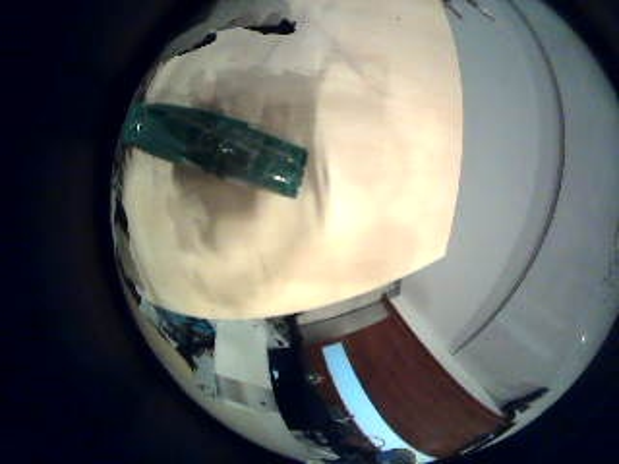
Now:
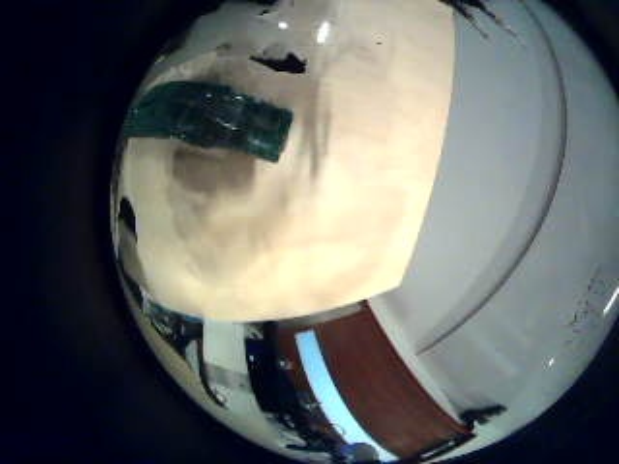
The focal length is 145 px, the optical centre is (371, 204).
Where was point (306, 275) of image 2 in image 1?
[352, 230]
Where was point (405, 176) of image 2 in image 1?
[440, 116]
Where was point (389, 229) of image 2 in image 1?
[434, 172]
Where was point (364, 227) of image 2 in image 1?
[412, 165]
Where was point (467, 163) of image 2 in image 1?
[478, 141]
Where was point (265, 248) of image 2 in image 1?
[307, 185]
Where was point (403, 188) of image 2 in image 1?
[440, 127]
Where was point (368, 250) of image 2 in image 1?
[417, 197]
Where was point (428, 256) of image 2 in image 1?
[455, 245]
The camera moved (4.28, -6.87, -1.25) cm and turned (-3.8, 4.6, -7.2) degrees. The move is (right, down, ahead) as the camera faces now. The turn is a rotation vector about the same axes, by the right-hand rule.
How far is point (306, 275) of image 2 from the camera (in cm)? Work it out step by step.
In image 1: (352, 230)
Lens distortion: too large to triangulate
Depth ≈ 14.6 cm
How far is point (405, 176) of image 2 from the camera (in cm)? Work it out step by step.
In image 1: (440, 116)
Lens distortion: too large to triangulate
Depth ≈ 15.0 cm
